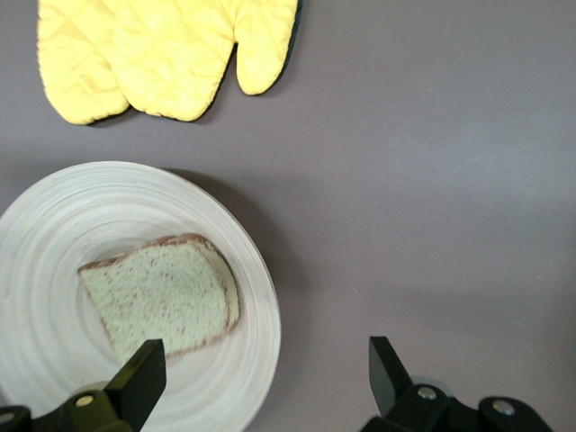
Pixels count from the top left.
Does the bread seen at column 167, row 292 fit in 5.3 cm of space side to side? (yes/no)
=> No
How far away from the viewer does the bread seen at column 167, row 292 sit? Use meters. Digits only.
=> 0.311
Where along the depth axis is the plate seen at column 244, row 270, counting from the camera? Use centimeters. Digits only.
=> 30.2
